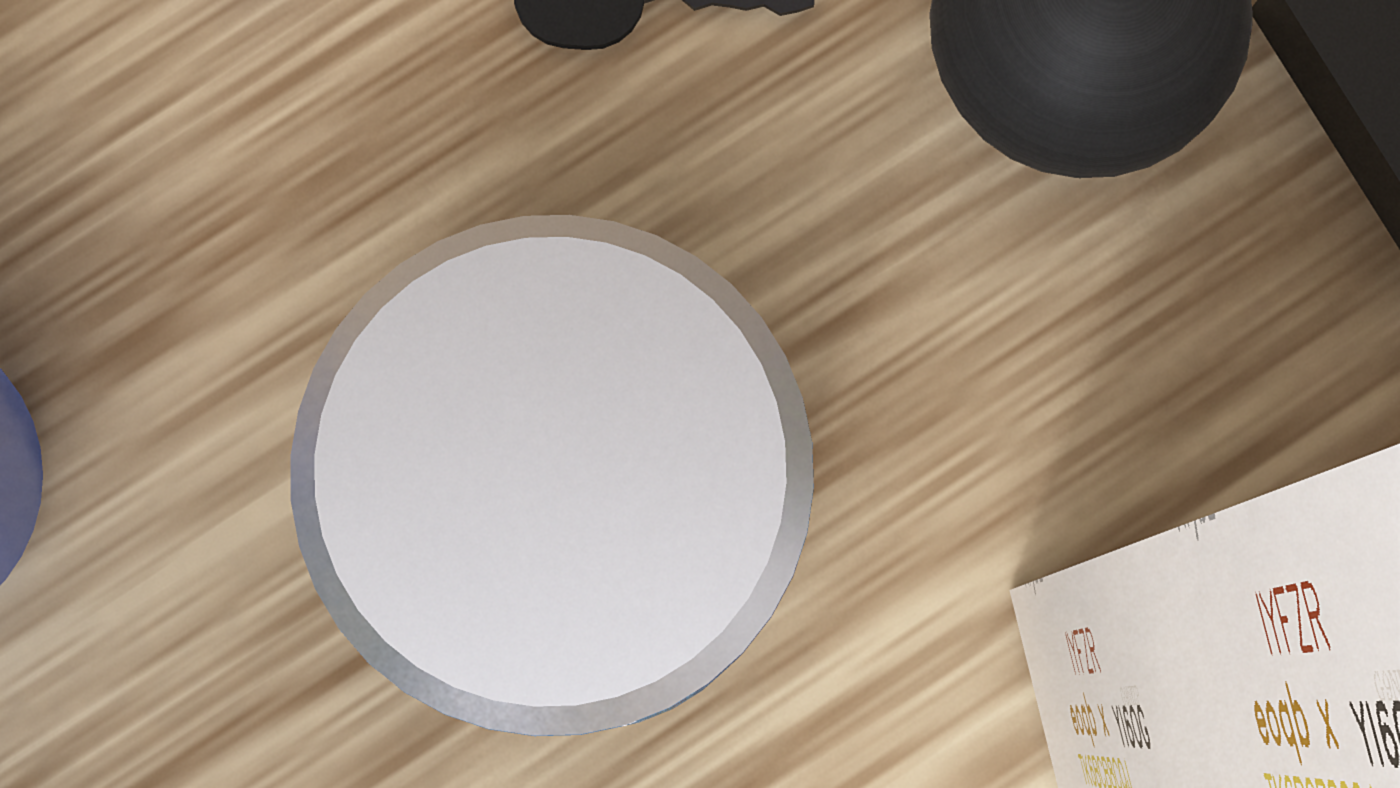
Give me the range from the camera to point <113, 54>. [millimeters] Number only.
456
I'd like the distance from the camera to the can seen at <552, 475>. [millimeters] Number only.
336
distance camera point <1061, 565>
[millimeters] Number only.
445
